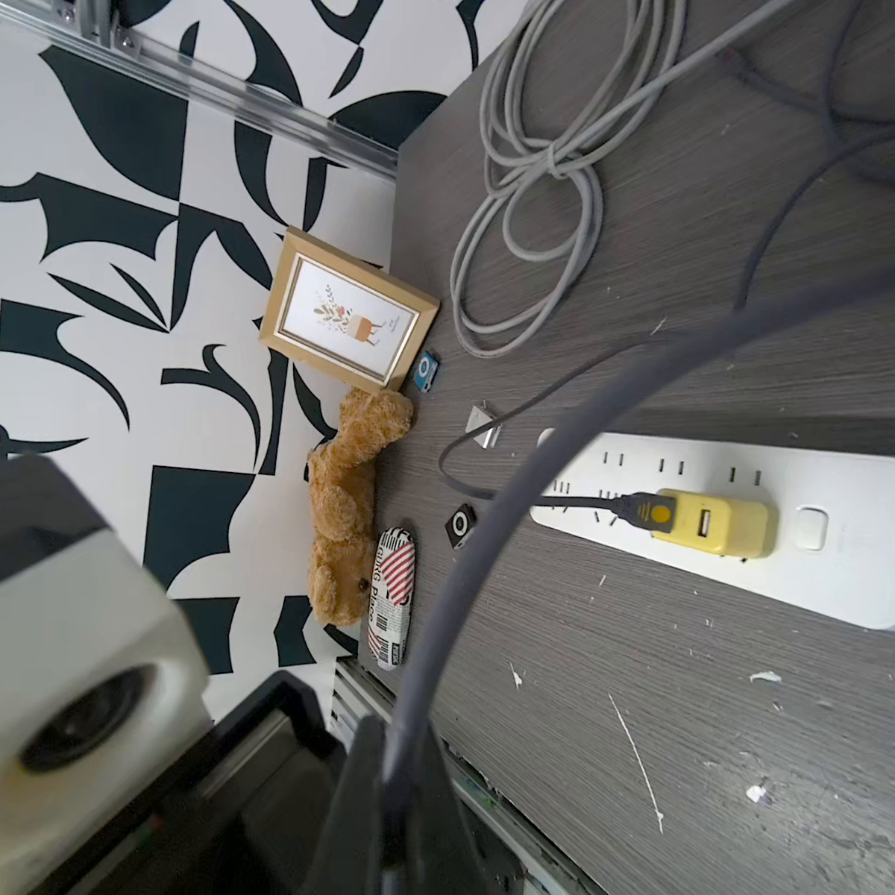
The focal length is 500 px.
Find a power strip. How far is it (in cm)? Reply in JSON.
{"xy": [834, 541], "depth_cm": 23.6}
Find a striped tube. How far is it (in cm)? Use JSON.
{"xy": [391, 597], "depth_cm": 60.2}
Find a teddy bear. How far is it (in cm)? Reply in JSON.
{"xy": [353, 503], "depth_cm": 61.6}
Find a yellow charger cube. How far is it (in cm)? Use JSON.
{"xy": [717, 523], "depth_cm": 23.9}
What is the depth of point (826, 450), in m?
0.265
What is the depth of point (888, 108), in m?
0.254
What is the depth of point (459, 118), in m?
0.605
